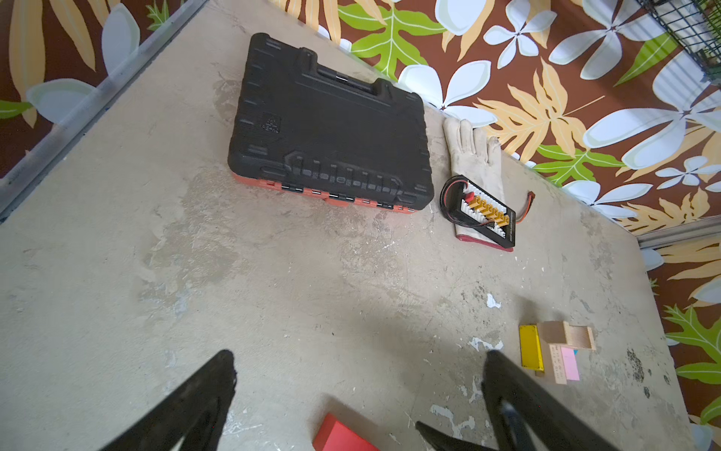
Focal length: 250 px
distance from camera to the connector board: 0.423m
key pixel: not in the image
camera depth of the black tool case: 0.317m
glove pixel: [474, 153]
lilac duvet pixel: no lilac duvet in this image
